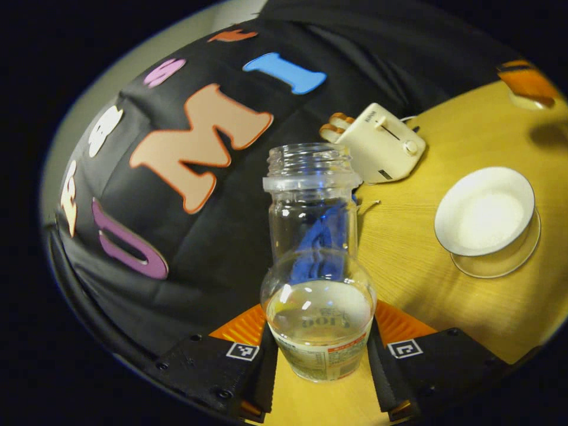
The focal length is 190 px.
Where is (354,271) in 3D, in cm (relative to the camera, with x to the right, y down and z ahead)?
(3.3, 3.2, 8.1)

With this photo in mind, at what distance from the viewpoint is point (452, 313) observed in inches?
3.60

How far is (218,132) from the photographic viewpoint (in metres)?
0.45

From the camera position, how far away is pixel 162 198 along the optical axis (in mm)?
444

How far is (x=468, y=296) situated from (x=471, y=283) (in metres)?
0.01

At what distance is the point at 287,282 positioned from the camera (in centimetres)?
8.2

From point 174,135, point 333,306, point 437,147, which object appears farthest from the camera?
point 174,135

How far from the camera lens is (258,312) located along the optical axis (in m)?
0.11

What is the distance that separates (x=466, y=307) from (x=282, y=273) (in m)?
0.16

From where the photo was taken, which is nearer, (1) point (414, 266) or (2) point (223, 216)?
(1) point (414, 266)

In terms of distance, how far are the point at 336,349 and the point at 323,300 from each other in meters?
0.04

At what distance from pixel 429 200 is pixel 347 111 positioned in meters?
0.41

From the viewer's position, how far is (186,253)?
1.514ft

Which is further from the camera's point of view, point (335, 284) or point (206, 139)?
point (206, 139)

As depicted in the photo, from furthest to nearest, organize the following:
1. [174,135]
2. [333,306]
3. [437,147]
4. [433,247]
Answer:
[174,135], [437,147], [433,247], [333,306]

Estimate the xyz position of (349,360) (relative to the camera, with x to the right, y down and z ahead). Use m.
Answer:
(0.033, 0.102, 0.077)

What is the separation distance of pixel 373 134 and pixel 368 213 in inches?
7.81

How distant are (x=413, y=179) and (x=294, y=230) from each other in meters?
0.34

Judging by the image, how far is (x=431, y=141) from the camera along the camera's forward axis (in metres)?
0.30

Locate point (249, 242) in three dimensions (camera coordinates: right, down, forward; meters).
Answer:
(-0.090, 0.084, 0.480)

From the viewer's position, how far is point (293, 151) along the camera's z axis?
0.08 metres

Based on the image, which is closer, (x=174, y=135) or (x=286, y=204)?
(x=286, y=204)

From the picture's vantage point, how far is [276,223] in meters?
0.08
